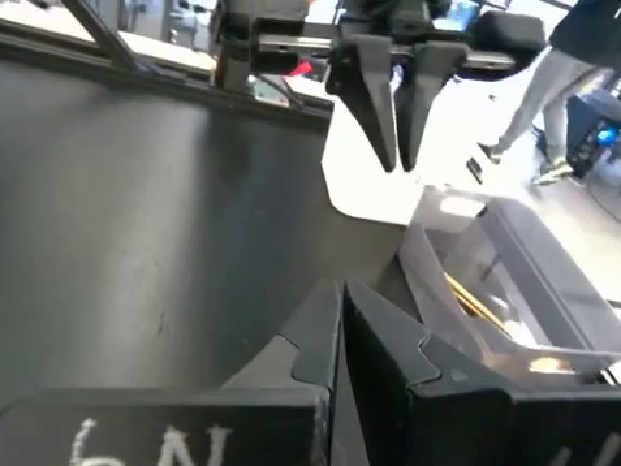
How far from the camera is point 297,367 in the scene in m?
0.063

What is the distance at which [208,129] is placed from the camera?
22.09 inches

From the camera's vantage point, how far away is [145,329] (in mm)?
312

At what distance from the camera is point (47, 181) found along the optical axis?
40.0 centimetres

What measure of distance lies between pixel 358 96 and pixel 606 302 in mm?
288

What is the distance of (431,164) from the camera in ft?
1.959

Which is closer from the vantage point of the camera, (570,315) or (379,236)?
(570,315)

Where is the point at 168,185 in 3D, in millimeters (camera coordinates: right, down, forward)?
(-150, -50, 447)

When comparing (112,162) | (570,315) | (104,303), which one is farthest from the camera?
(112,162)

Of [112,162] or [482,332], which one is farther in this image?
[112,162]

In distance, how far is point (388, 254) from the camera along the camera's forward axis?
0.466 m

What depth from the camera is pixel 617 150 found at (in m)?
3.182

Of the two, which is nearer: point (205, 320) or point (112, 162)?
point (205, 320)

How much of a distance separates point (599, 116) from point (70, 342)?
3541mm

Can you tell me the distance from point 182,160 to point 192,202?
0.079m

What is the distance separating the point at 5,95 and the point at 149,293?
1.122ft

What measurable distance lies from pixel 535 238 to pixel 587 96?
3416 mm

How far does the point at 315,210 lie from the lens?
492mm

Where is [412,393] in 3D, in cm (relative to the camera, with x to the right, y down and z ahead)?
(1.5, 2.3, 6.1)

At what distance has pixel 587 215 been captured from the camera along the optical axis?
2736 millimetres

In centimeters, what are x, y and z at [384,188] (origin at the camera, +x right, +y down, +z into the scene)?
(9.6, -5.8, 54.9)

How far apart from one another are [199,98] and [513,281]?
0.488 metres

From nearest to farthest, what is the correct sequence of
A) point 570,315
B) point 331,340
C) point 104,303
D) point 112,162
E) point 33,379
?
point 331,340, point 33,379, point 104,303, point 570,315, point 112,162
